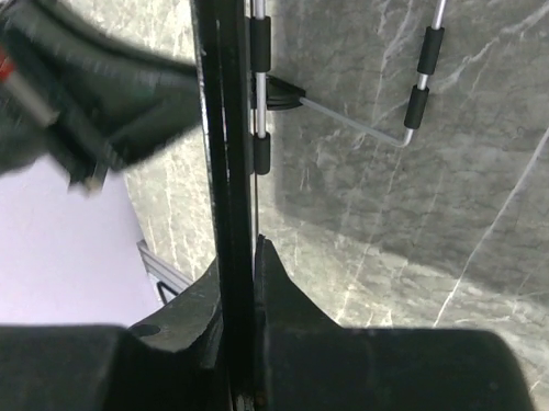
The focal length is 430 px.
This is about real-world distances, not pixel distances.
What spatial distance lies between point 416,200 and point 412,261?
2.23 inches

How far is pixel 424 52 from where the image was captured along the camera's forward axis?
0.26m

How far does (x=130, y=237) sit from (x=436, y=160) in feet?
2.38

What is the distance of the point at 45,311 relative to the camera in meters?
0.81

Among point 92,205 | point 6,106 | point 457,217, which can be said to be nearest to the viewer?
point 6,106

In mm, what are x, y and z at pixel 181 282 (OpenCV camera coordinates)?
(-170, 140, 794)

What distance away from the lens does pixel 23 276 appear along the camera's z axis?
76.6 centimetres

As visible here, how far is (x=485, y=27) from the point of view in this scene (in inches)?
8.95

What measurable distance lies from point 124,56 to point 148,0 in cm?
28.1

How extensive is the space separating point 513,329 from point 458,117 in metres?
0.15

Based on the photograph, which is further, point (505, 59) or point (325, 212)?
point (325, 212)

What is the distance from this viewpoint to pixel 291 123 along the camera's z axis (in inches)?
14.87

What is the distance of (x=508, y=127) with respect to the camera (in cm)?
24.2

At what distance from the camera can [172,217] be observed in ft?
2.27

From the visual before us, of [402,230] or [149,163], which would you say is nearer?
[402,230]

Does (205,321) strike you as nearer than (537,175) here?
Yes

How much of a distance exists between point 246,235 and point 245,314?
16mm

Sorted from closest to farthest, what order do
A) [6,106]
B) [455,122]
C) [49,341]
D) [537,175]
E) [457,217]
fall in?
[49,341] < [6,106] < [537,175] < [455,122] < [457,217]

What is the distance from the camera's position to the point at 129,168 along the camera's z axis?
0.25 meters

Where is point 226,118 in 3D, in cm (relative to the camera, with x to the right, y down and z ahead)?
(-0.7, -1.4, 6.7)

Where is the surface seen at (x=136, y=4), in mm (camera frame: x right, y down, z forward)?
(-159, -232, 486)

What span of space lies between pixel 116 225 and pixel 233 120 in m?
0.85

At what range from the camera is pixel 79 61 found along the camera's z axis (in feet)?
0.69
